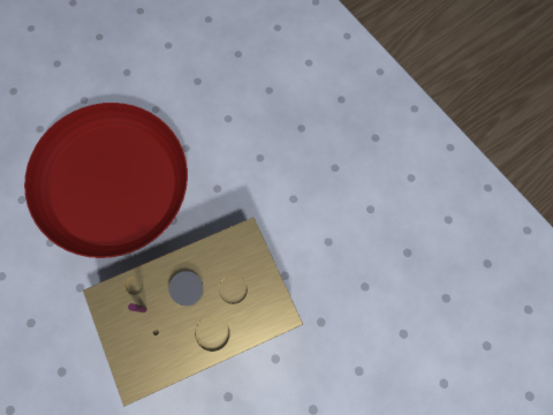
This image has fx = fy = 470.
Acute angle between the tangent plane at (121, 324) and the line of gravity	90°
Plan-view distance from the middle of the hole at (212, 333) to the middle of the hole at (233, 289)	1.4 in
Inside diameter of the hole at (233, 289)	0.9 in
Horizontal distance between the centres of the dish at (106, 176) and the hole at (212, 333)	6.5 in
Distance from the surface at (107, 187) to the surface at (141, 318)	5.5 in
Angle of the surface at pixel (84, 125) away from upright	38°
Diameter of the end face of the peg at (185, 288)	1.0 in
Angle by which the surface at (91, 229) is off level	0°
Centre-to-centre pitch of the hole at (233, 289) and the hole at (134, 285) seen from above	3.0 in
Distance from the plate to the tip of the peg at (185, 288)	0.4 in
